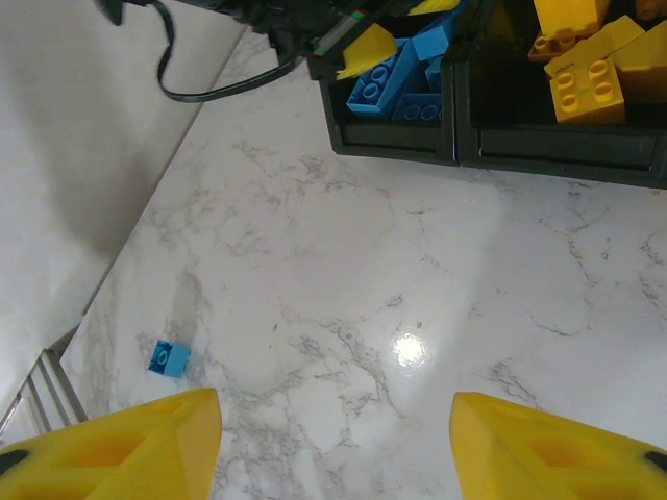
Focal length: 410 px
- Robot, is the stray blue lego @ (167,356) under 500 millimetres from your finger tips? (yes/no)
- yes
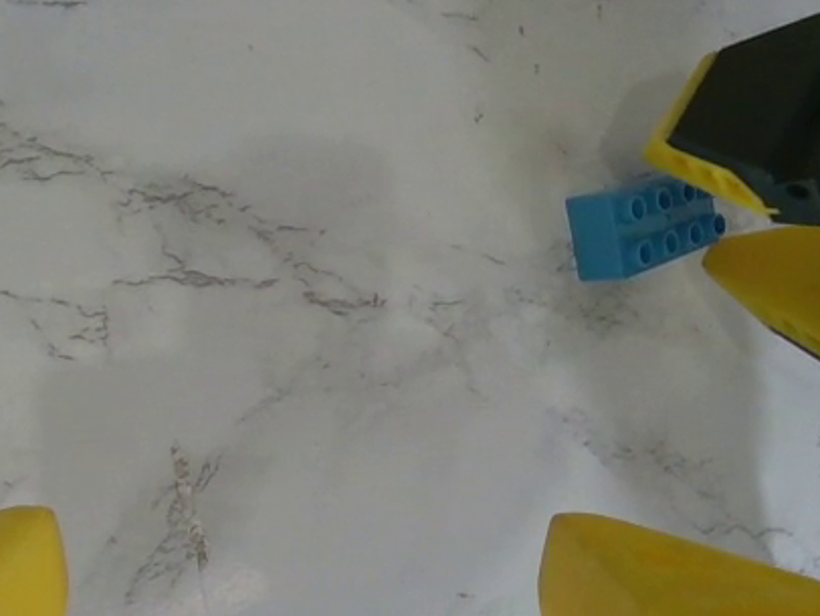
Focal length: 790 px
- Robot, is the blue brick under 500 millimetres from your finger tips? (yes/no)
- yes
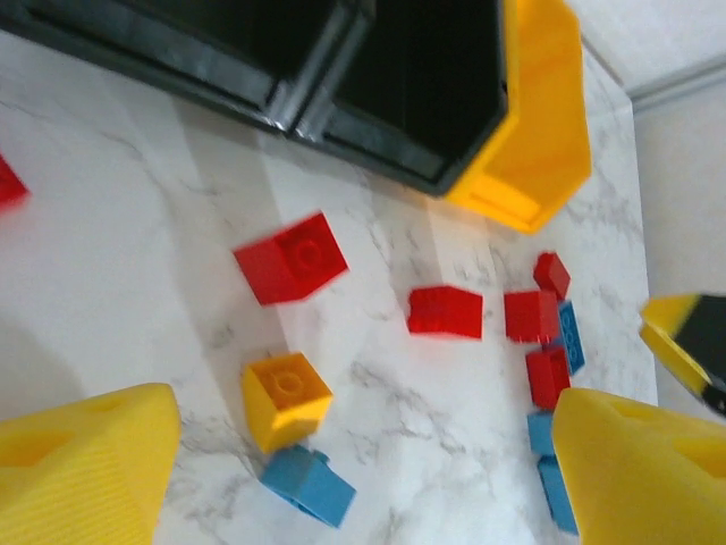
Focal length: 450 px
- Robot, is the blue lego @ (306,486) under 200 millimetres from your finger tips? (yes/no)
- yes
